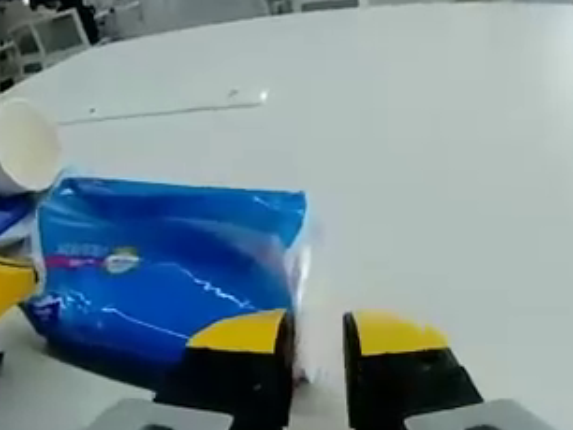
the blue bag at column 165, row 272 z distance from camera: 15.6 cm
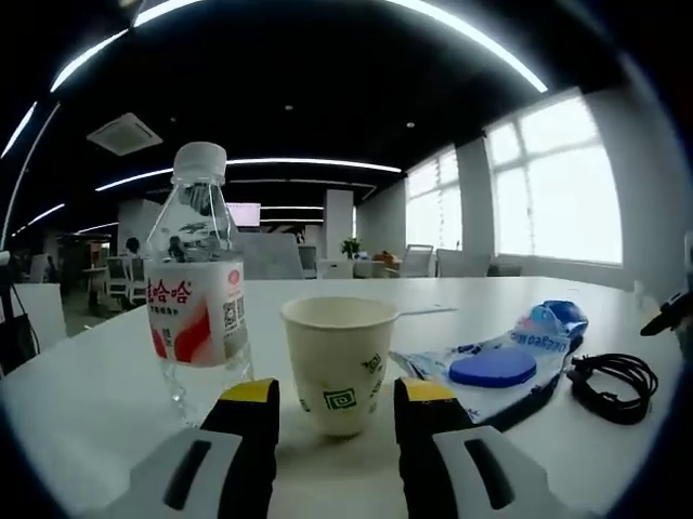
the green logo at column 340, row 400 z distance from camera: 11.3 cm
